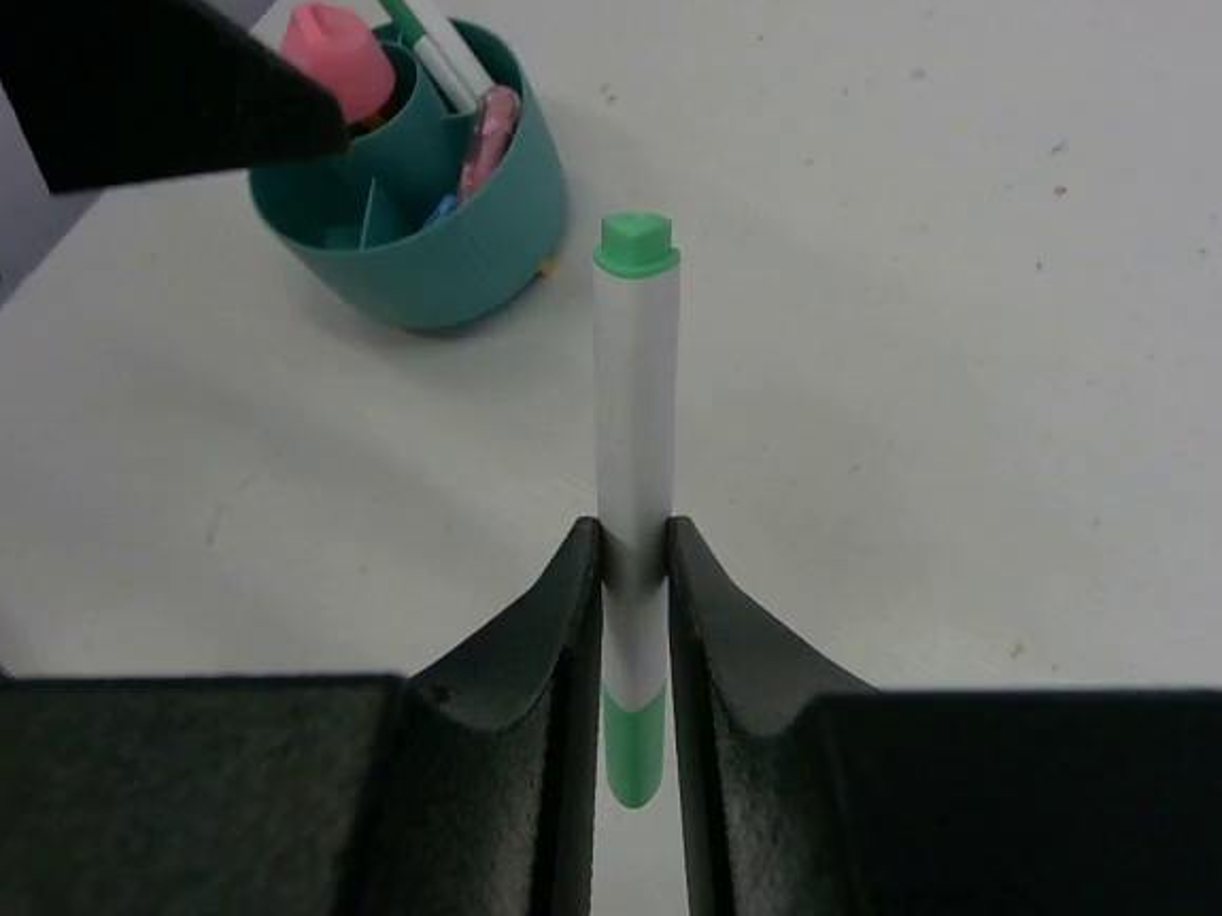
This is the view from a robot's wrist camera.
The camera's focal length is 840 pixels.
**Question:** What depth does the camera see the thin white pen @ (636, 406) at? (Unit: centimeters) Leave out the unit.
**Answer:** 12.8

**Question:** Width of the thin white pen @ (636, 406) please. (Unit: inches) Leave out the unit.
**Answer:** 0.5

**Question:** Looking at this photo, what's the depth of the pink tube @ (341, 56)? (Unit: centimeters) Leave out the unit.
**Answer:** 34.5

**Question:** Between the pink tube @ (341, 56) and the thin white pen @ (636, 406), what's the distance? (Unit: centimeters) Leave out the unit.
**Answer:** 29.2

